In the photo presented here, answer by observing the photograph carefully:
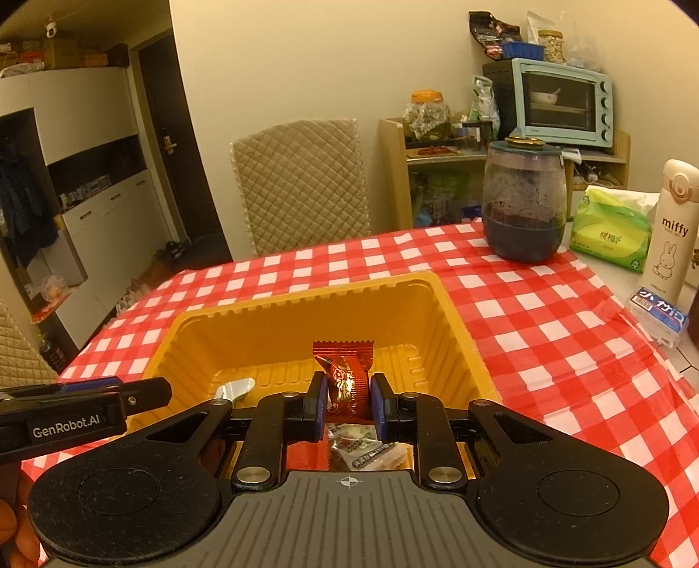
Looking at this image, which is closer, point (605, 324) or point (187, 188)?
point (605, 324)

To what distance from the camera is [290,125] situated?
3.083 ft

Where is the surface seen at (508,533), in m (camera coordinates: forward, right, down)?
(0.038, 0.026, 0.038)

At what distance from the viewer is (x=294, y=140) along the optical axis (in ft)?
3.154

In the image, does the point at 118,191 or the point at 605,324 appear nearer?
the point at 605,324

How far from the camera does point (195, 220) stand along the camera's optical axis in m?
2.915

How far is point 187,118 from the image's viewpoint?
2.343 meters

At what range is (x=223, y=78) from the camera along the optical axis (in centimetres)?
98.8

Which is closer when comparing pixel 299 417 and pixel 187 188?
pixel 299 417

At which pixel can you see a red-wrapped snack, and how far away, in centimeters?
[346,378], 13.3 centimeters

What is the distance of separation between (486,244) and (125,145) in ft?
9.976

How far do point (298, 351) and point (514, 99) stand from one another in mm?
1035

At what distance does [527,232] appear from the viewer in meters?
0.374

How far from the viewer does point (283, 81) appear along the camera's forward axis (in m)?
1.015

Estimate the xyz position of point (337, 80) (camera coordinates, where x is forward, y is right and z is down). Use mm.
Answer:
(1020, -44, -831)

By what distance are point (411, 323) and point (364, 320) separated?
46 millimetres

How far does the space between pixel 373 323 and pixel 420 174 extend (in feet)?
3.484

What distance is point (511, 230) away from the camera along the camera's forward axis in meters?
0.387
